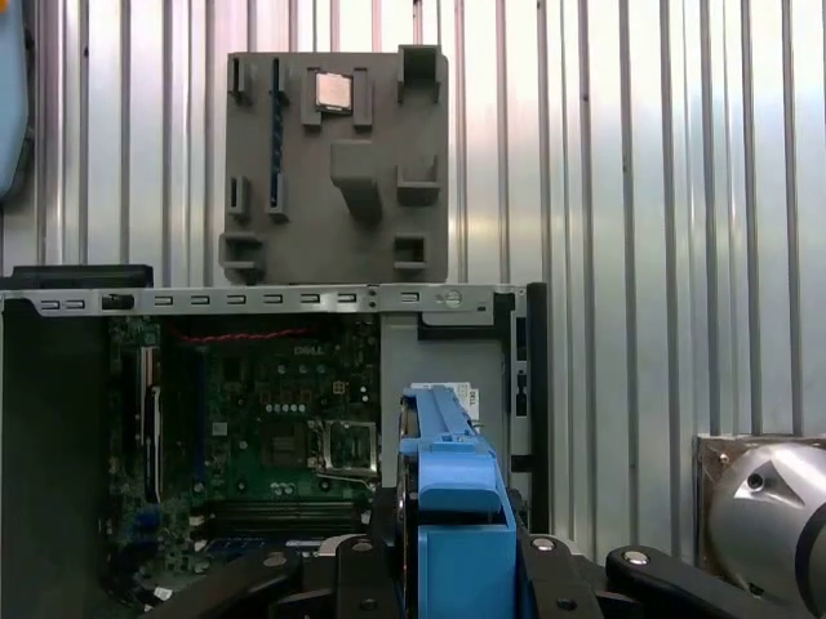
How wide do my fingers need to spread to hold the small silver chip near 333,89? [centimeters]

Approximately 3.2 centimeters

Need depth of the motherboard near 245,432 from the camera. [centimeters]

Approximately 45.9 centimeters

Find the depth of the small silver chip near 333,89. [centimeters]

Approximately 46.9 centimeters

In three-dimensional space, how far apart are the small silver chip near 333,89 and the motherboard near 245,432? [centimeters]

Approximately 32.3 centimeters

